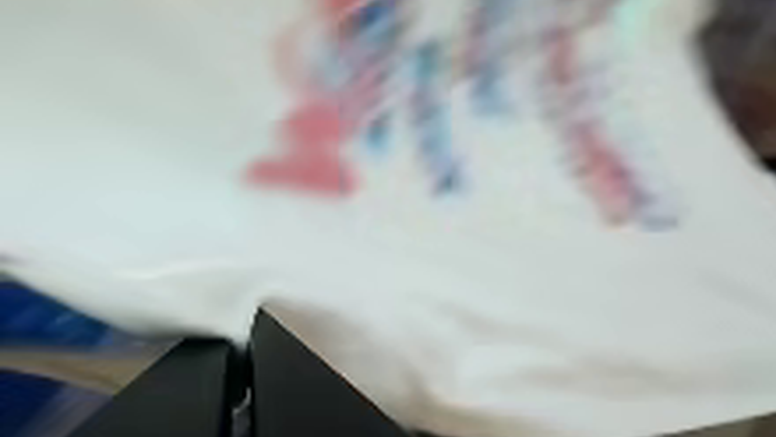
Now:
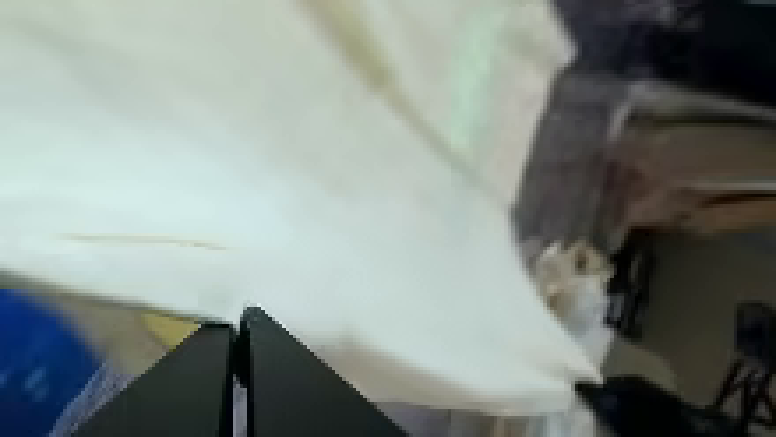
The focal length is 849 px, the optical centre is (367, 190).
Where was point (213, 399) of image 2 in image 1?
on the gripper
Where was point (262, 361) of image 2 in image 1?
on the gripper
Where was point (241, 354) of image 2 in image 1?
on the gripper
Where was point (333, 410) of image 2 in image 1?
on the gripper
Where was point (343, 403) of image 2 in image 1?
on the gripper
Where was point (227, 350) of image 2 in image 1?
on the gripper
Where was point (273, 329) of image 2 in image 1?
on the gripper
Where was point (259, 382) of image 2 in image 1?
on the gripper
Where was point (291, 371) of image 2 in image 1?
on the gripper
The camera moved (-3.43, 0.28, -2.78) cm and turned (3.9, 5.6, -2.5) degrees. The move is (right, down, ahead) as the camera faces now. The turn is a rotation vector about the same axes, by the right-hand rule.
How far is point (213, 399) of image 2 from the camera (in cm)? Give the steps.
Same point in image 1: it moves with the camera, so can't triangulate
Estimated depth ≈ 12.4 cm
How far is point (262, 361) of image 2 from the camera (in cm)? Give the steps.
Same point in image 1: it moves with the camera, so can't triangulate
Estimated depth ≈ 13.4 cm
